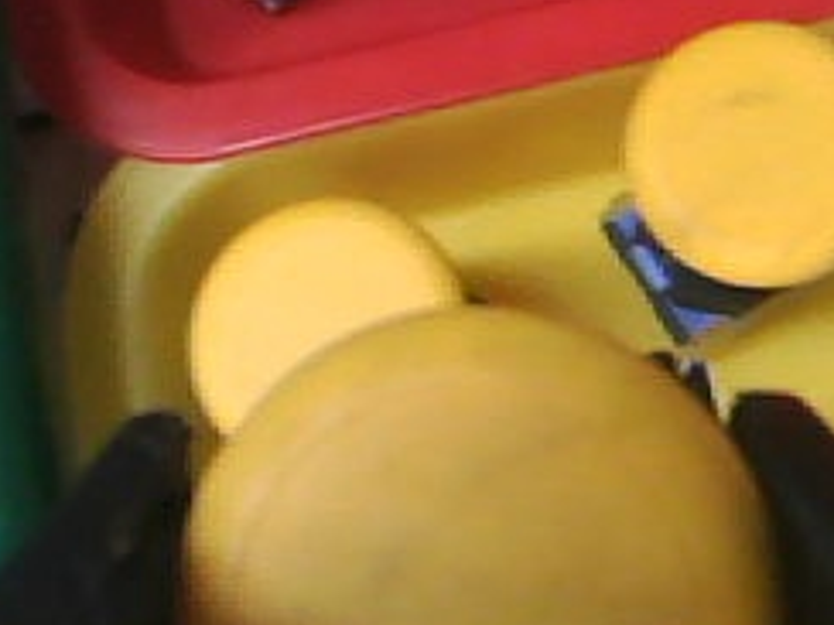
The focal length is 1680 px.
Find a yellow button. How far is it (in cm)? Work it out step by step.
Pixel: (760, 165)
Opposite edges: (719, 29), (802, 278)
Size in the image = sqrt((802 - 719)^2 + (278 - 29)^2) = 262 px
Actual size ≈ 3.7 cm
Distance from the camera = focal length * actual size / size in the image = 1680 * 3.7 / 262 = 23.7 cm
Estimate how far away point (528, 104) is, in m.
0.29
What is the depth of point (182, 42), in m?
0.32
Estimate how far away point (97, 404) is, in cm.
27.6
